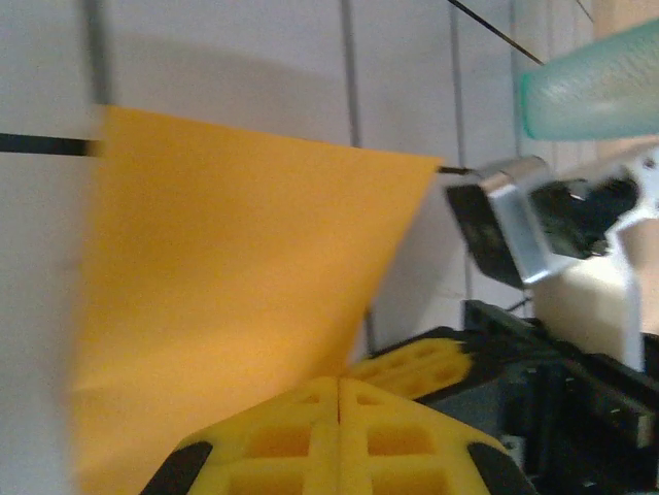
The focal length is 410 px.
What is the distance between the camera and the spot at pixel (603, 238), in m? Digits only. 0.12
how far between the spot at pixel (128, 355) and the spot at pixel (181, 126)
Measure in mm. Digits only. 63
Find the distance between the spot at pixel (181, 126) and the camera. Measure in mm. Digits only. 113
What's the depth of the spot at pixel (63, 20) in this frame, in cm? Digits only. 10
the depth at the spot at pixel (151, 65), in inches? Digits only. 4
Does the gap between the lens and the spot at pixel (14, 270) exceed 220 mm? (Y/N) N
